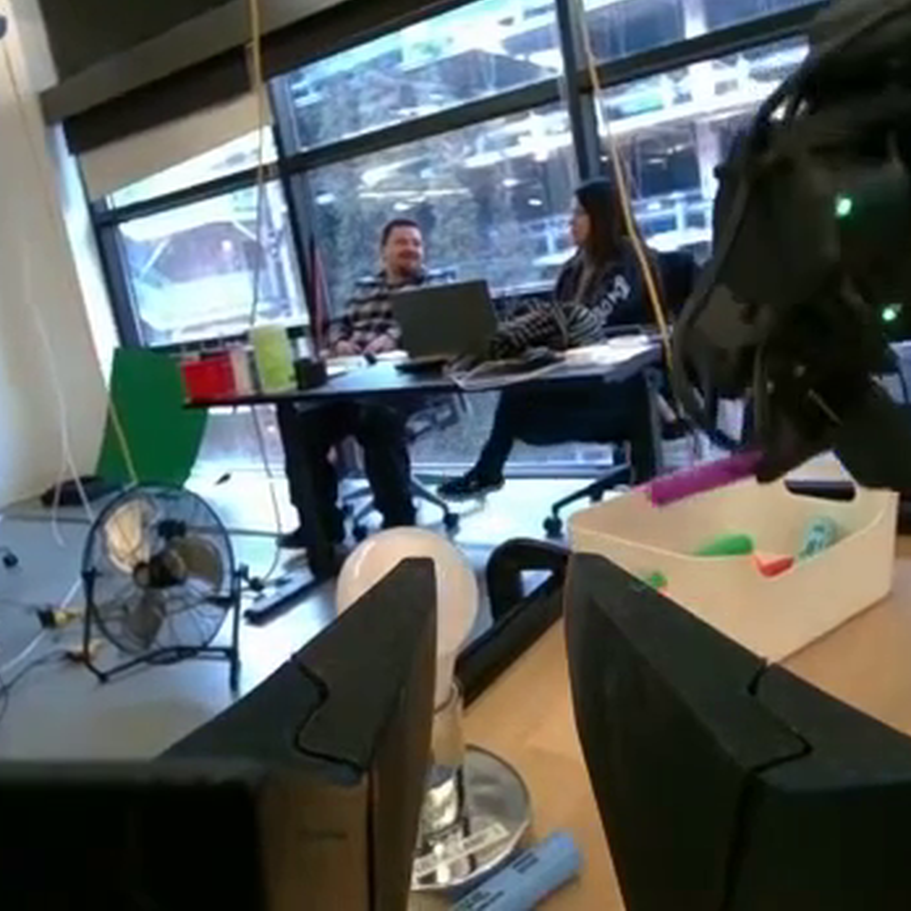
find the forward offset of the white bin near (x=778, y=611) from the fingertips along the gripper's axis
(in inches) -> 12.9
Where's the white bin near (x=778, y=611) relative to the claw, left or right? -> right
